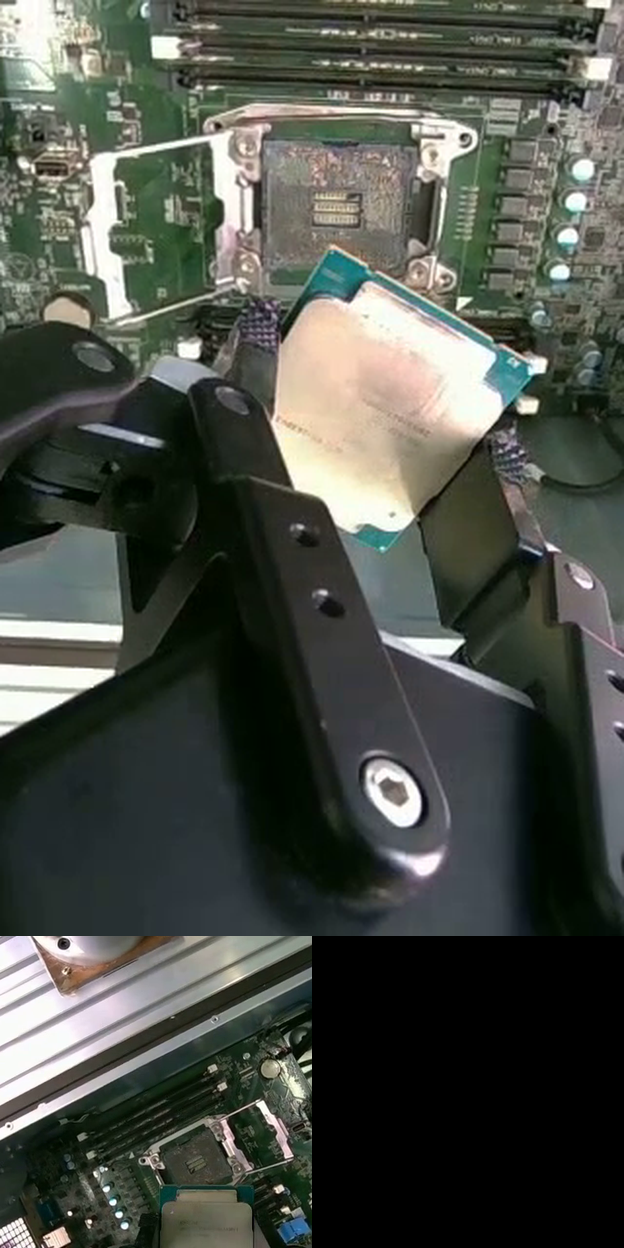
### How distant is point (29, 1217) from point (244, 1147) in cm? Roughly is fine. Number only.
22

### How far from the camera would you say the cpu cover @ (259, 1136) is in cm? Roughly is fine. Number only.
33

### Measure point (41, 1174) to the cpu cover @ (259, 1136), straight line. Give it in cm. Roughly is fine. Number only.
23

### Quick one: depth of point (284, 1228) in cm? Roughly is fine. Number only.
31

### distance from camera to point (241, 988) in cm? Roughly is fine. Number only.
19

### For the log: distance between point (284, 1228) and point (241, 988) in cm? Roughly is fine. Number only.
25

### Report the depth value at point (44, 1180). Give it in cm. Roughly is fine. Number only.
35

